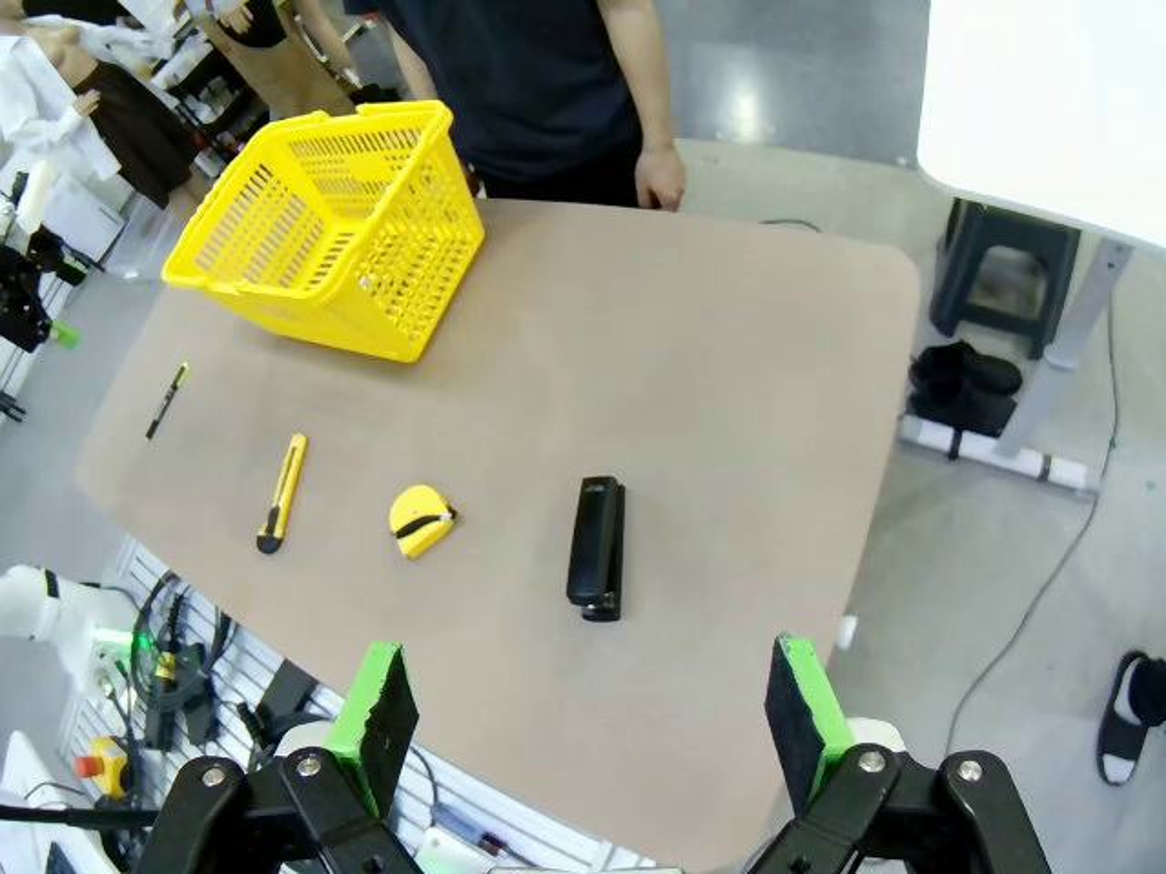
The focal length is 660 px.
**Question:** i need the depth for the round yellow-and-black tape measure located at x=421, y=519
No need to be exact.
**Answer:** 61 centimeters

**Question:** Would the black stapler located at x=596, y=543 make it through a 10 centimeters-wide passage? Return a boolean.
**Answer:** true

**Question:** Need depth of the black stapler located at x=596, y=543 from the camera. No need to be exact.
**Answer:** 53 centimeters

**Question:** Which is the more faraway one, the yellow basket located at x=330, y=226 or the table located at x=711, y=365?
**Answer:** the yellow basket

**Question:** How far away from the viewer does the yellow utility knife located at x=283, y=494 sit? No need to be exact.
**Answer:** 70 centimeters

